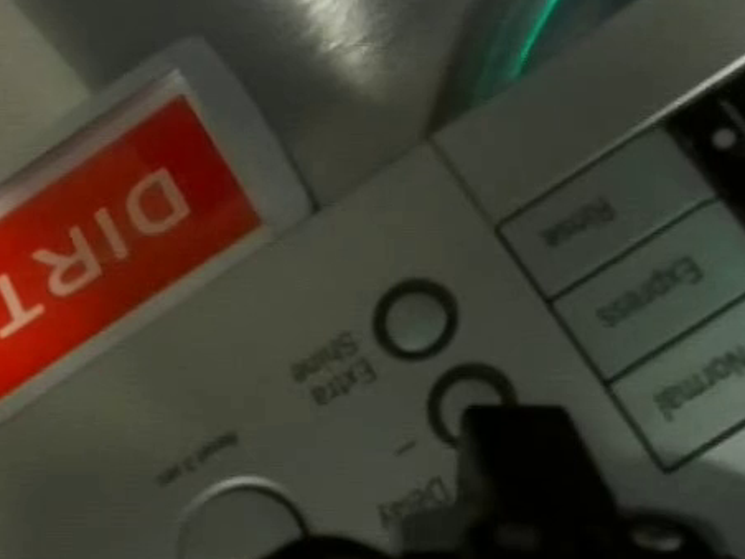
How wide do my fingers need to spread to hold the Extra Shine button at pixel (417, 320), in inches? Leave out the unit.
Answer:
0.5
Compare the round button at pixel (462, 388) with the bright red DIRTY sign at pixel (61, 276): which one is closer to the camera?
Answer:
round button
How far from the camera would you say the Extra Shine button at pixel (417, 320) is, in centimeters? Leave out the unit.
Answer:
18.5
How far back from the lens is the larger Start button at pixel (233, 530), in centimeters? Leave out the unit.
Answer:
18.5
